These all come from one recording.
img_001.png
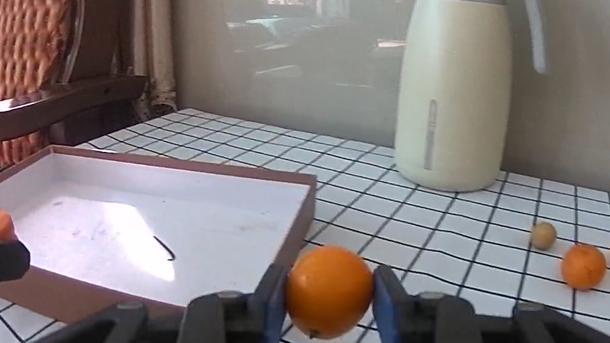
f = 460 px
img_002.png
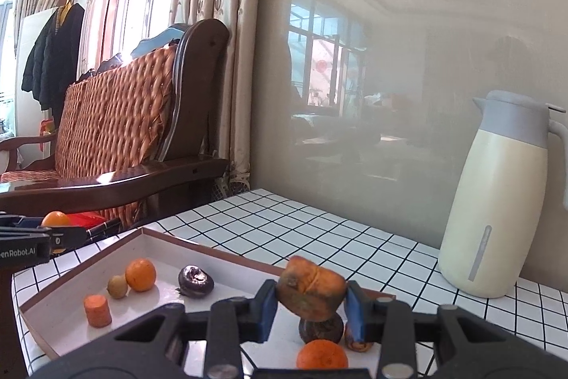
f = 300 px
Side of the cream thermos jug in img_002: right.
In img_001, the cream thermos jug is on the right.
